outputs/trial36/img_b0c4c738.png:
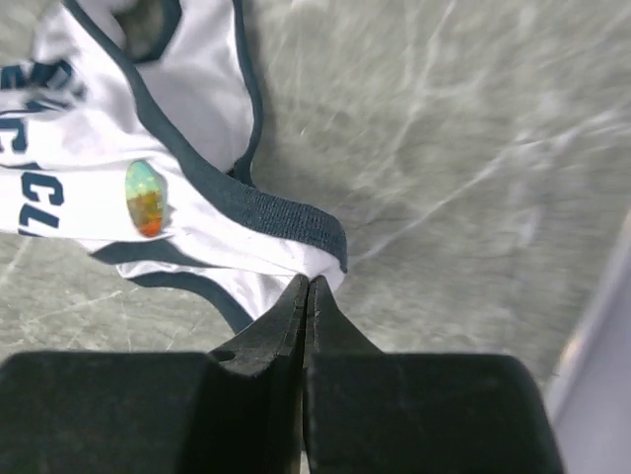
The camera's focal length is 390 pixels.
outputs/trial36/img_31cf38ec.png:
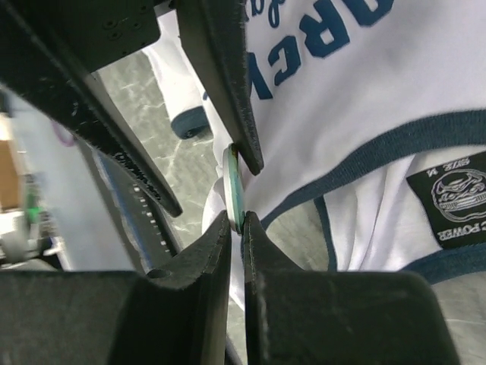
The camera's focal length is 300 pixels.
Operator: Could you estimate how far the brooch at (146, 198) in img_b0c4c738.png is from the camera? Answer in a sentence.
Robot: It's roughly 23.9cm from the lens.
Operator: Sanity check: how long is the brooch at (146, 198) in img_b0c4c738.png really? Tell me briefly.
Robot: 4.8cm.
